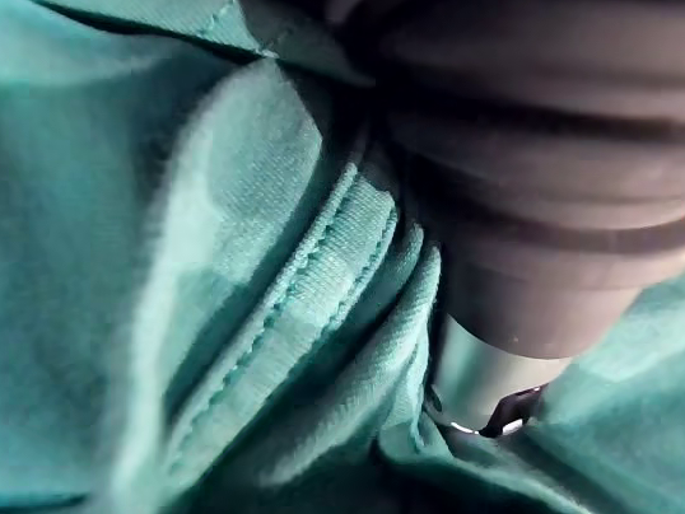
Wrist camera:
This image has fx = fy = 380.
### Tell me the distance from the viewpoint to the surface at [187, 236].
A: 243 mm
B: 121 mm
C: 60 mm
C: 60 mm

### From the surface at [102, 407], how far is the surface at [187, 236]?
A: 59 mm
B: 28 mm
B: 28 mm

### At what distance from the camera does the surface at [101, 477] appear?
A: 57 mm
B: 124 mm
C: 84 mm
A: 57 mm

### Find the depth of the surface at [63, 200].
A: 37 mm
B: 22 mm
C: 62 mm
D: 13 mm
C: 62 mm

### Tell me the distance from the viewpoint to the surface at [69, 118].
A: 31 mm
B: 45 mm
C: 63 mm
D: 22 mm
C: 63 mm

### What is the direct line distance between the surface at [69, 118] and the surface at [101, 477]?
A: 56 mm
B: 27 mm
A: 56 mm

